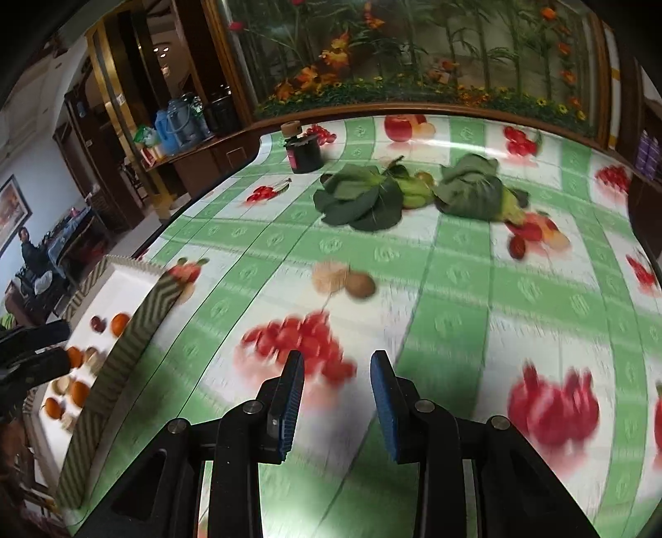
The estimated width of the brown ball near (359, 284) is 0.024 meters.
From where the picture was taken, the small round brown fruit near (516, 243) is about 0.192 meters away.
